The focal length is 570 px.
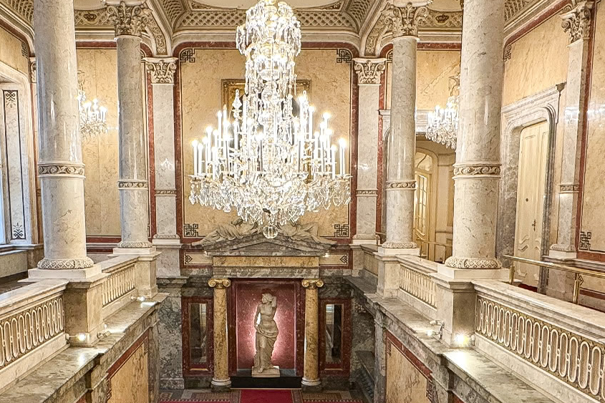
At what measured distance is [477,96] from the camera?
15.7 ft

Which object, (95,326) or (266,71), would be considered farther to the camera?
(266,71)

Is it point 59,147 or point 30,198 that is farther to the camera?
point 30,198

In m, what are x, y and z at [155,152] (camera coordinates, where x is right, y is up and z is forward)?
(-2.84, 0.86, 10.97)

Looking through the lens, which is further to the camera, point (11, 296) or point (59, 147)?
point (59, 147)

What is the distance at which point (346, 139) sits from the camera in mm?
11228

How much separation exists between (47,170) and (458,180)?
3377mm

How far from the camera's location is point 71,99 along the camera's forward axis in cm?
478

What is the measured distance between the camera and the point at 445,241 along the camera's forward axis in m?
15.5

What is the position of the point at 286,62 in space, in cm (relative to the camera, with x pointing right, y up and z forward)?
(-19, 132, 591)

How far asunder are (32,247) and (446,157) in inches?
415

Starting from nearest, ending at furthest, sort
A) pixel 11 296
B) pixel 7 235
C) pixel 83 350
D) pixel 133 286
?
pixel 11 296 → pixel 83 350 → pixel 133 286 → pixel 7 235

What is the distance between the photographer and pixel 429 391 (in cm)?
504

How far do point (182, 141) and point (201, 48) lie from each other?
1789mm

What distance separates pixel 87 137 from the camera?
36.1ft

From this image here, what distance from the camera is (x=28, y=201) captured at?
10.3 m

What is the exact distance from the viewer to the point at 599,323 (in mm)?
2968

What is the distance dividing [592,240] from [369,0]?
518cm

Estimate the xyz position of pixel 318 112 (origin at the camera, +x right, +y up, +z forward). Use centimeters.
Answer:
(25, 164, 1157)

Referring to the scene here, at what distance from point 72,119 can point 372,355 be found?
6.67 meters

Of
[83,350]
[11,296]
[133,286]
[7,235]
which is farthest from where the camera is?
[7,235]

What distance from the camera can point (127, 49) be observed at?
7.72 meters

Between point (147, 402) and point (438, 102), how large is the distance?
8.13 meters
